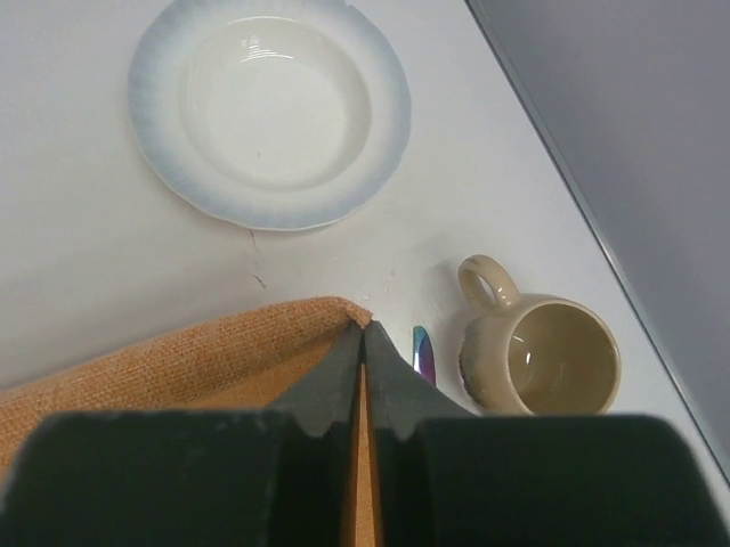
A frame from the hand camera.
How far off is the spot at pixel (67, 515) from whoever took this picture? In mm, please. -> 34 mm
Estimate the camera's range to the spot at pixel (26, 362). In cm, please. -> 29.3 cm
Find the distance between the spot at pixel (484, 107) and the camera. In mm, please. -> 410 mm
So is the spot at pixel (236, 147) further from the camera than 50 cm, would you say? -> Nope
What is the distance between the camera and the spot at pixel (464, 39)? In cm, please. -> 41.9 cm
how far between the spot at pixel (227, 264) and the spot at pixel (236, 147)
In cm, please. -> 9.3 cm
